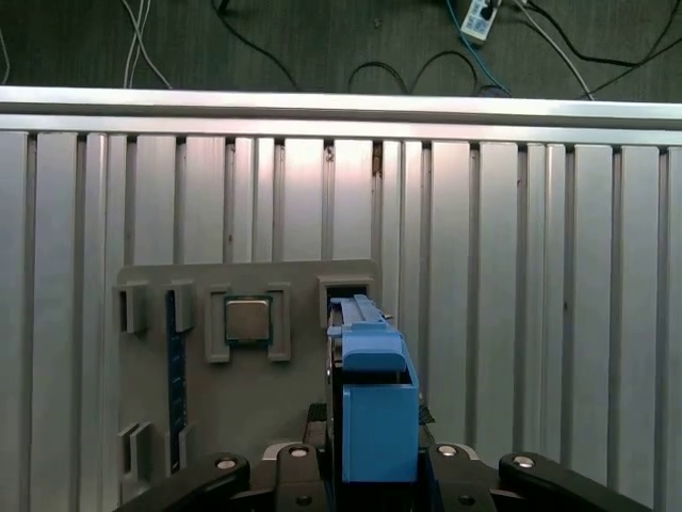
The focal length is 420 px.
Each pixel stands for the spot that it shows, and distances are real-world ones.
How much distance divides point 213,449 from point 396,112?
30.8 cm

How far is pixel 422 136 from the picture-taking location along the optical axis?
0.345 m

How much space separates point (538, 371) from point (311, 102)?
0.288 m

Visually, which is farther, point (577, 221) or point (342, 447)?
point (577, 221)

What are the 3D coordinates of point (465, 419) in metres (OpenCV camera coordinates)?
(0.104, 0.130, 0.345)

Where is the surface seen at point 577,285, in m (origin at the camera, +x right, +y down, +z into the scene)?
(0.198, 0.020, 0.348)

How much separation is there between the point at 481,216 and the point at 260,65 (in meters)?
1.030

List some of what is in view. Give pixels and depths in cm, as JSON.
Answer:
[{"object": "disk", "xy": [374, 411], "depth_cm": 11.6}]

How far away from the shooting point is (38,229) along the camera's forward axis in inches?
13.32

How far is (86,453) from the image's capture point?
1.106 ft

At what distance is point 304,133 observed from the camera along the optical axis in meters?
0.344

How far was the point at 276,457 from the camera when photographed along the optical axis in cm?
11.5

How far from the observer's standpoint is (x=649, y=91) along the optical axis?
1.221 meters

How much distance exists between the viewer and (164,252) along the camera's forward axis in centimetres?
34.1

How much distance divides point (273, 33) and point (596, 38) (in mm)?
931

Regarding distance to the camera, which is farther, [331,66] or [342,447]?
[331,66]

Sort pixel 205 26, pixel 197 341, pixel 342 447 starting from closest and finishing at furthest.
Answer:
pixel 342 447
pixel 197 341
pixel 205 26

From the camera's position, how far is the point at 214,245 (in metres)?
0.342
